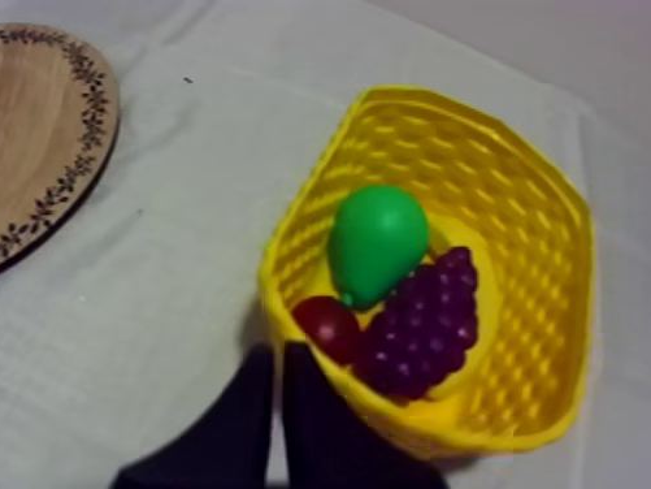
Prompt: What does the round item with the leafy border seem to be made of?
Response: Wood

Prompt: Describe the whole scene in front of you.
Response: A yellow woven-look basket sits on a white cloth and holds a green pear-shaped toy, a bunch of purple grapes and a small red fruit. Part of a round wooden board with a dark leafy border is visible on the left. The dark tips of my gripper reach in from the bottom, near the basket's rim.

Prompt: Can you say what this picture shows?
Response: It shows a yellow basket holding toy fruit on a white cloth, with part of a round wooden board nearby.

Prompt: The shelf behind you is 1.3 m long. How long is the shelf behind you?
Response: 1.3 m

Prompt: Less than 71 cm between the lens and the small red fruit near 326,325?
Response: Yes

